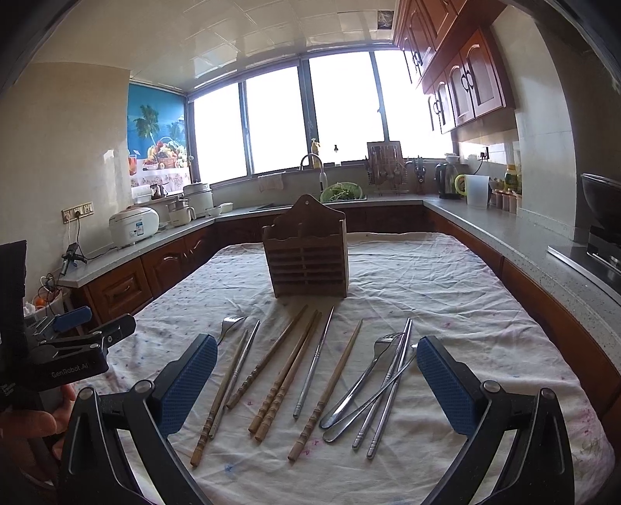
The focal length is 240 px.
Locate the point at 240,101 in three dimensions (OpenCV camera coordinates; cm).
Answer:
(-77.5, -169.7, 194.4)

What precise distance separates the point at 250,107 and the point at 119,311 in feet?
7.141

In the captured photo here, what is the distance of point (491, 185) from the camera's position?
101.5 centimetres

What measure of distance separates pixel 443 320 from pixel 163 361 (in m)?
0.429

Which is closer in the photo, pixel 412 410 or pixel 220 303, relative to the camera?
pixel 412 410

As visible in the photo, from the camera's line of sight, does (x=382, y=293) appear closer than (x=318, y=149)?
Yes

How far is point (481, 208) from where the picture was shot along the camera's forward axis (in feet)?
3.012

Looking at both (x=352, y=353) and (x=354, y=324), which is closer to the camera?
(x=352, y=353)

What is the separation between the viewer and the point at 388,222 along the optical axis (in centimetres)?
139.6

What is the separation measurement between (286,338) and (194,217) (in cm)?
160.9

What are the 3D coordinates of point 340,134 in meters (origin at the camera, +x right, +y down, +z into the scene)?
(0.227, -1.191, 1.920)

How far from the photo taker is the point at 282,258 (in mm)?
436

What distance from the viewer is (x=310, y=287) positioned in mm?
449

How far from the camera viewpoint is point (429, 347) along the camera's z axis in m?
0.095

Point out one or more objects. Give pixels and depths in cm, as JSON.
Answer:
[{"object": "wooden holder", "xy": [306, 255], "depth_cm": 42.5}, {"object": "cloth-covered table", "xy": [446, 280], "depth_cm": 43.3}]

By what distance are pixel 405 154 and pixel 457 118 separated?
0.808 metres

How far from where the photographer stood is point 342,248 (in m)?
0.409

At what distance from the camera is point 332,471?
0.144 metres
